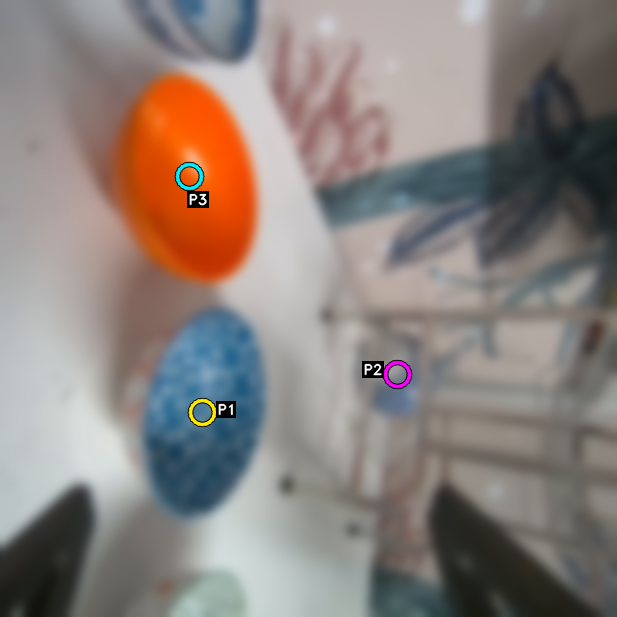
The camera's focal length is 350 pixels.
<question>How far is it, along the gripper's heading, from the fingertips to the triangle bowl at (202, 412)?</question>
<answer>140 mm</answer>
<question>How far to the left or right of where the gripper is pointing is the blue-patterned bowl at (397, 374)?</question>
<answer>Right by 181 mm</answer>
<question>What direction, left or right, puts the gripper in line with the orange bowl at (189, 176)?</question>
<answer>Left</answer>
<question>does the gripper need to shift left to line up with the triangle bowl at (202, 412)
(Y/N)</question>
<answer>Y</answer>
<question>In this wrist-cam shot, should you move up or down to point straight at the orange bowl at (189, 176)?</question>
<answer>Up</answer>
